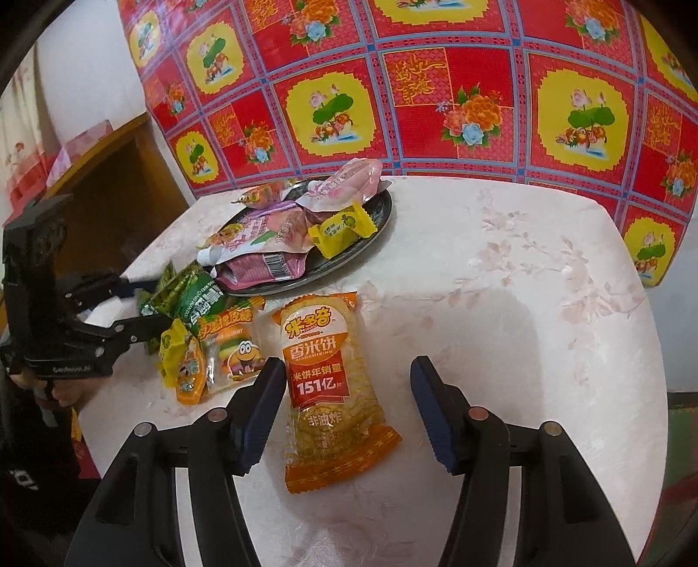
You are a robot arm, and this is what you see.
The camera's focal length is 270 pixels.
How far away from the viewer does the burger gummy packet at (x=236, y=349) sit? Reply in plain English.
The burger gummy packet at (x=236, y=349) sits 13.5 centimetres from the camera.
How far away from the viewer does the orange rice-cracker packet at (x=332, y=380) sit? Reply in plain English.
The orange rice-cracker packet at (x=332, y=380) sits 11.2 centimetres from the camera.
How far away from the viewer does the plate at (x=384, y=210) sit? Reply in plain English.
The plate at (x=384, y=210) sits 20.4 centimetres from the camera.
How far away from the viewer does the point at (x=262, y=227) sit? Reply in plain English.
The point at (x=262, y=227) sits 17.9 centimetres from the camera.
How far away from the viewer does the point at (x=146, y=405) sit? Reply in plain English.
The point at (x=146, y=405) sits 14.5 centimetres from the camera.
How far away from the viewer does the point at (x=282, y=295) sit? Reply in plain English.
The point at (x=282, y=295) sits 18.7 centimetres from the camera.
